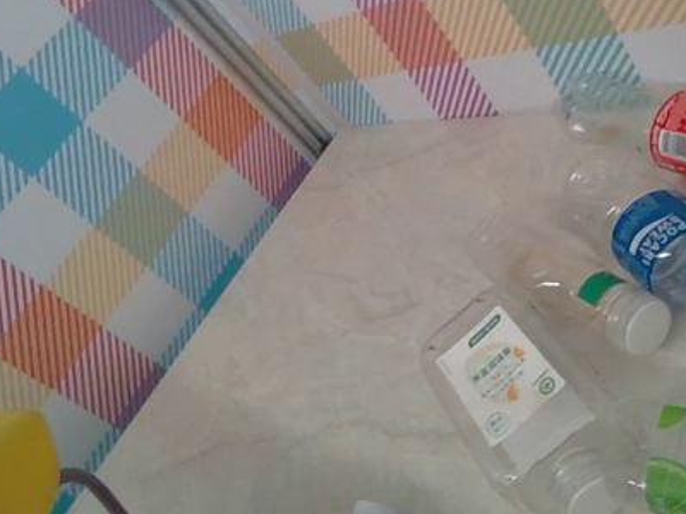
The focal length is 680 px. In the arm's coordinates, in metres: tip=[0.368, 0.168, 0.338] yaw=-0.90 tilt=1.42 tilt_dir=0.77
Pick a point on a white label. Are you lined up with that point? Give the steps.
White label: pixel (501, 377)
Where the gripper would land if it went straight down: below the picture
Offset right in the picture ≈ -0.090 m
Offset up in the picture ≈ 0.222 m
Picture right, in the arm's axes = (cos(yaw), sin(yaw)) = (cos(-0.90), sin(-0.90)) = (0.622, -0.783)
Picture up, in the arm's axes = (-sin(yaw), cos(yaw)) = (0.783, 0.622)
Move = offset right × picture right + offset up × picture up = -0.090 × (0.622, -0.783) + 0.222 × (0.783, 0.622) = (0.118, 0.209) m
New position = tip + move = (0.368, 0.168) + (0.118, 0.209) = (0.486, 0.377) m
Length of the move = √(0.118² + 0.209²) = 0.240 m
Lined up (within 0.02 m)? 0.240 ≥ 0.02, so no
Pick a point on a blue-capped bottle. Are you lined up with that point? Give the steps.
Blue-capped bottle: pixel (669, 244)
Where the gripper would land if it went straight down: below the picture
Offset right in the picture ≈ 0.038 m
Offset up in the picture ≈ 0.257 m
Picture right, in the arm's axes = (cos(yaw), sin(yaw)) = (cos(-0.90), sin(-0.90)) = (0.622, -0.783)
Picture up, in the arm's axes = (-sin(yaw), cos(yaw)) = (0.783, 0.622)
Move = offset right × picture right + offset up × picture up = 0.038 × (0.622, -0.783) + 0.257 × (0.783, 0.622) = (0.225, 0.130) m
New position = tip + move = (0.368, 0.168) + (0.225, 0.130) = (0.593, 0.298) m
Length of the move = √(0.225² + 0.130²) = 0.260 m
Lined up (within 0.02 m)? 0.260 ≥ 0.02, so no
